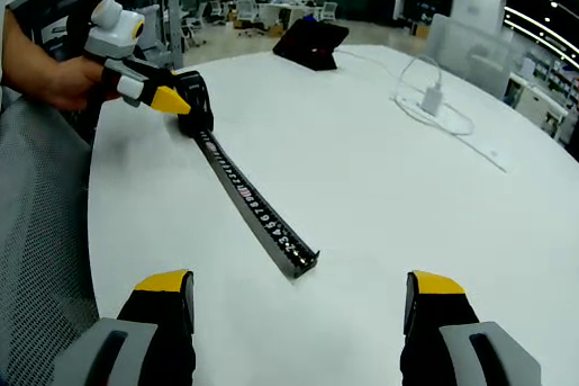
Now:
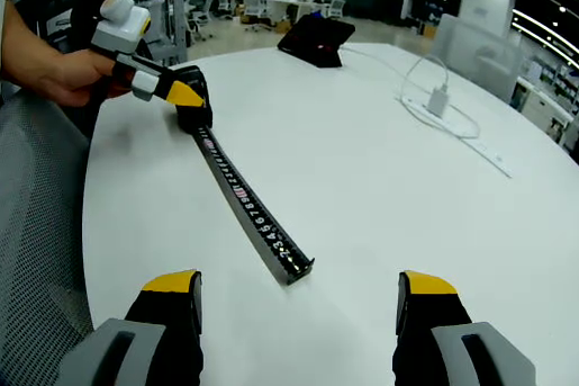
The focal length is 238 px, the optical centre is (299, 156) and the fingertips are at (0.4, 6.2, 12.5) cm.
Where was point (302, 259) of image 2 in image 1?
[308, 252]
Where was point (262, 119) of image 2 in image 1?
[262, 122]
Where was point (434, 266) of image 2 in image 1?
[437, 262]
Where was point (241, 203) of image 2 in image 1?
[245, 201]
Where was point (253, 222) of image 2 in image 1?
[258, 219]
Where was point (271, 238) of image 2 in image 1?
[277, 233]
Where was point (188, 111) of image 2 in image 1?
[190, 115]
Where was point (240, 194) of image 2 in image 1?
[244, 193]
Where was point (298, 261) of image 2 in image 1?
[304, 255]
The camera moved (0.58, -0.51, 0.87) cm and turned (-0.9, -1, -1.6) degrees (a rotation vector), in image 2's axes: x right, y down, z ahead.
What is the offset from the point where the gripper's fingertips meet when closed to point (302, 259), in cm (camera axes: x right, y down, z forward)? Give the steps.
Same point in image 1: (308, 252)
Lens distortion: small
Without the rotation = (308, 252) rotated by (0.9, 1, 1.6) degrees = (309, 248)
Disparity in y = 248 - 259 = -11 px
Pixels from centre = 248 - 156 = 92 px
Depth = (focal length × move down - pixels from centre × move ahead) / disparity = (238 × (-0.51) - 92 × 0.87) / (-11) = (-121.38 - 80.04) / (-11) = -201.42 / (-11) = 18.3 cm
Right of the camera ≈ 0.2 cm
Down from the camera ≈ 8.4 cm
From the fingertips = (right, down, depth) - fingertips = (0.2, 8.4, 18.3) - (0.4, 6.2, 12.5) = (-0.2, 2.2, 5.8) cm
If I closed now, would that point be between the fingertips? no
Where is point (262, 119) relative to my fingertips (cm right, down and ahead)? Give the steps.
Same point in image 1: (262, 122)
Lens distortion: small
Without the rotation = (262, 122) rotated by (0.9, 1, 1.6) degrees = (267, 117)
Disparity in x = 267 - 262 = 5 px, too small to triangulate
Depth by eye ≈ 35.7 cm
Right of the camera ≈ -5.7 cm
Down from the camera ≈ -5.6 cm
From the fingertips = (right, down, depth) - fingertips = (-5.7, -5.6, 35.7) - (0.4, 6.2, 12.5) = (-6.1, -11.8, 23.2) cm
If I closed now, would that point be between the fingertips? no
